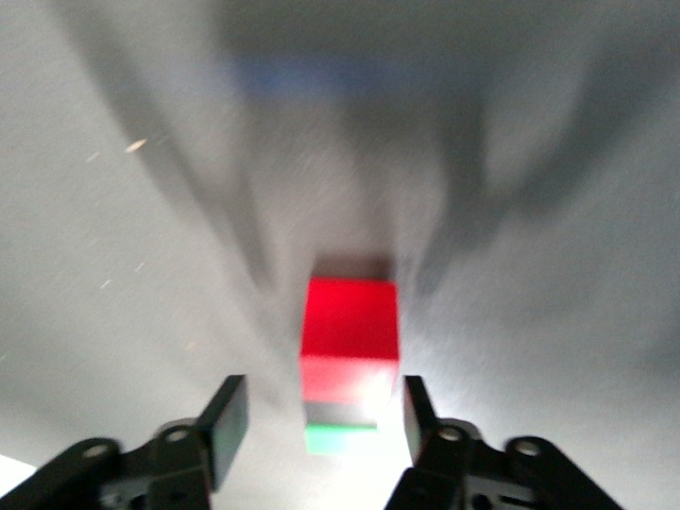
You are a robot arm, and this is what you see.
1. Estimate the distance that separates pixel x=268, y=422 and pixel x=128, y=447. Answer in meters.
0.121m
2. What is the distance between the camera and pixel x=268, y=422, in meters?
0.264m
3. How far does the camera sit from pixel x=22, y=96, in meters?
0.104m
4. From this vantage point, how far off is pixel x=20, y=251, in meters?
0.148m
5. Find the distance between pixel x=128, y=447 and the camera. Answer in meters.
0.300m
